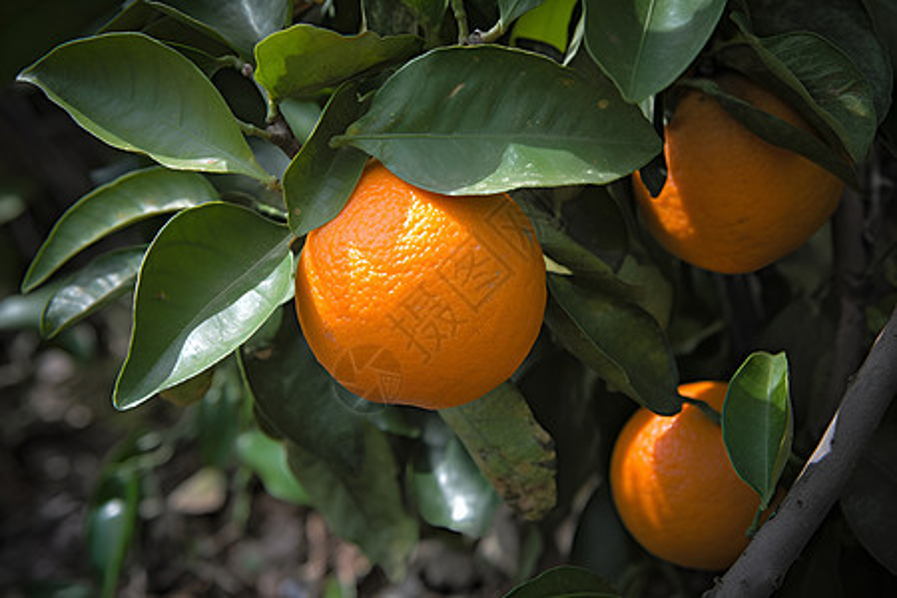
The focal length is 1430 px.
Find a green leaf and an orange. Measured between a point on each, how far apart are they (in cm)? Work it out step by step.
Green leaf: pixel (499, 122), depth ~ 41.7 cm
Orange: pixel (421, 292), depth ~ 40.7 cm
Offset in the image plane ~ 5.4 cm
Depth offset = 41.7 - 40.7 = 1.0 cm
Total distance = sqrt(offset in the image plane**2 + depth offset**2) = sqrt(5.4**2 + 1.0**2) = 5.5 cm
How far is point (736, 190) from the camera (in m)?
0.464
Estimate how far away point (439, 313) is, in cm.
40.7
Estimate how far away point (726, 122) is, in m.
0.466
